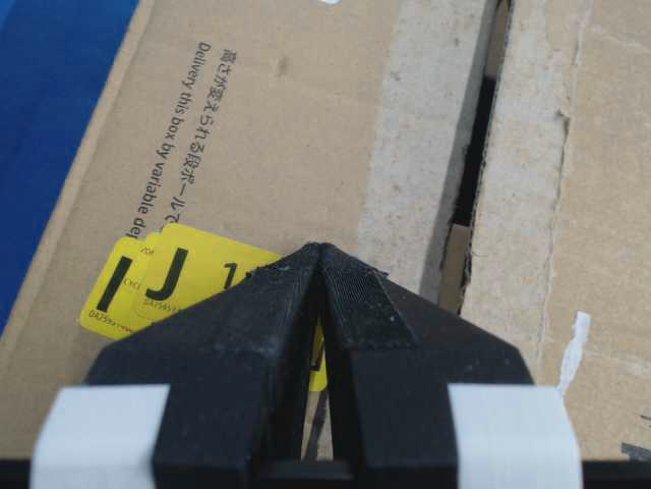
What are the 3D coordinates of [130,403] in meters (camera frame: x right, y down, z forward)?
(-0.020, 0.017, 0.069)

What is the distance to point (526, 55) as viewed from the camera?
20.0cm

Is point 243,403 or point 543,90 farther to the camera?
point 543,90

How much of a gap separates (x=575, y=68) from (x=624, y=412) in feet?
0.339

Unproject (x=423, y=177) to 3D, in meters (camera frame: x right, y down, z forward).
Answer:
(0.031, -0.018, 0.185)

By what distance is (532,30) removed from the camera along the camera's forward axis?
0.202 m

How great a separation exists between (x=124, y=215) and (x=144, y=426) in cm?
11.4

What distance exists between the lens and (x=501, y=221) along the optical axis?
185 mm

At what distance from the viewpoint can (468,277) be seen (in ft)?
0.591

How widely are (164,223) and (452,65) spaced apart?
0.320 ft

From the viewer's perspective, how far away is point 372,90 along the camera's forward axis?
7.47 inches

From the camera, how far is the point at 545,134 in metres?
0.194

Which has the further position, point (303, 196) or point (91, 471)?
point (303, 196)

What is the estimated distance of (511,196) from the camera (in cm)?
18.7

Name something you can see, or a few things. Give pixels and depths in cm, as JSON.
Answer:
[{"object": "yellow sticker", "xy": [174, 280], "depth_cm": 16.9}]

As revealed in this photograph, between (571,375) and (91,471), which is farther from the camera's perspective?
(571,375)

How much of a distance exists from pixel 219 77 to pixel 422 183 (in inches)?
2.57

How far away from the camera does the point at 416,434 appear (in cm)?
6.5
